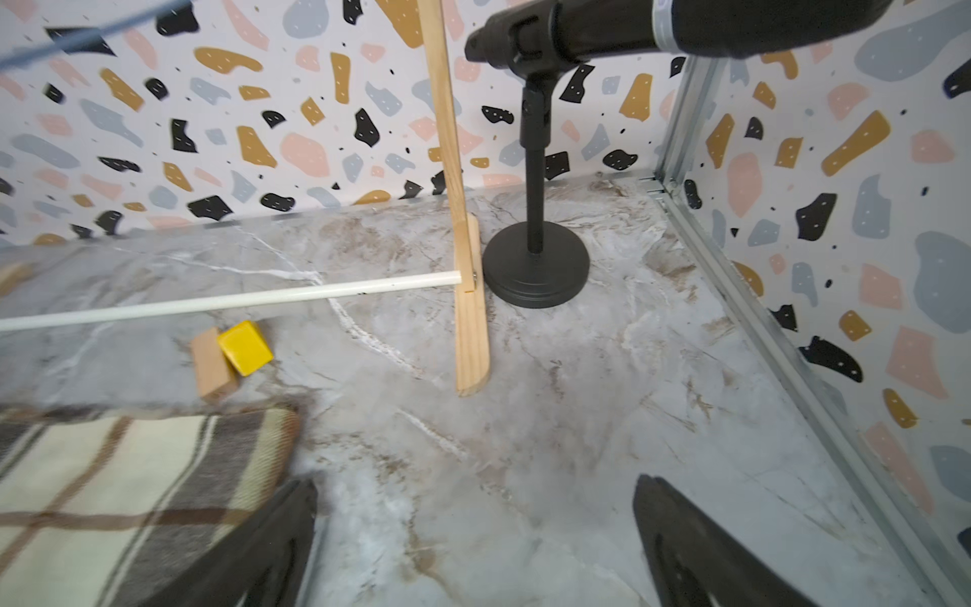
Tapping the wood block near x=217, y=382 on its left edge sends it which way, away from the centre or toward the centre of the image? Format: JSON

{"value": "toward the centre"}

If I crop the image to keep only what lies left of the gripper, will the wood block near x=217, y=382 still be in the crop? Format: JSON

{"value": "yes"}

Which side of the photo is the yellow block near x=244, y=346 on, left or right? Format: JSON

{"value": "left"}

